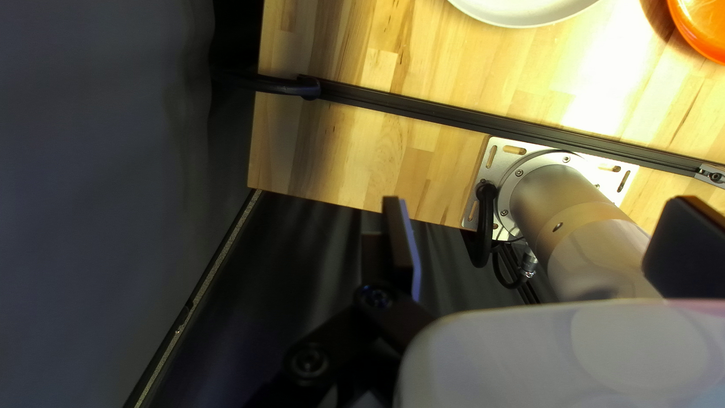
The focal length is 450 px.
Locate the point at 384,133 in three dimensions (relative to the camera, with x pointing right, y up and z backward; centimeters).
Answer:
(2.6, 8.5, -54.1)

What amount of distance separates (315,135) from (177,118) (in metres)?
0.182

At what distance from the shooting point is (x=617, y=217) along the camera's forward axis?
399 mm

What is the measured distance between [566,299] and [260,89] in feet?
1.199

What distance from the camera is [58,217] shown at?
37.1 cm

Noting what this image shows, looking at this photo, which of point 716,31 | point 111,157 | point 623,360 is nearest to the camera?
point 623,360

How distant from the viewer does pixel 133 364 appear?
59.2cm

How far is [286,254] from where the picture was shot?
91.7cm

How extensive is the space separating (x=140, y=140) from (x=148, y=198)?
83 mm

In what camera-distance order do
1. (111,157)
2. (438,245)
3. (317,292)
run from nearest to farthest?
(111,157) < (317,292) < (438,245)

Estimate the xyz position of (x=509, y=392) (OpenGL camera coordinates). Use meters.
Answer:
(0.022, -0.028, -0.066)

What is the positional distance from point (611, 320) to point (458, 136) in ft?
1.574

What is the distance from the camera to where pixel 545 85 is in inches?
20.28

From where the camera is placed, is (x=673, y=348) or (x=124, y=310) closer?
(x=673, y=348)

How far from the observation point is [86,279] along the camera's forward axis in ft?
1.431

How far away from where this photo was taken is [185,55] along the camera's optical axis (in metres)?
0.548

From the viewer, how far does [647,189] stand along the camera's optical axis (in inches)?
22.14

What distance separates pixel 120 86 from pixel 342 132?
0.241 m

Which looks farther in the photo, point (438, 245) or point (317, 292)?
point (438, 245)

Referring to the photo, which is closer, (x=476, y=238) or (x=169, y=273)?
(x=476, y=238)

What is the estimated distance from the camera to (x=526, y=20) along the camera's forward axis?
0.472m

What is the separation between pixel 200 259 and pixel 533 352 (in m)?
0.779

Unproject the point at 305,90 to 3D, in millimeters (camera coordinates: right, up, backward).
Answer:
(-62, 122, -480)
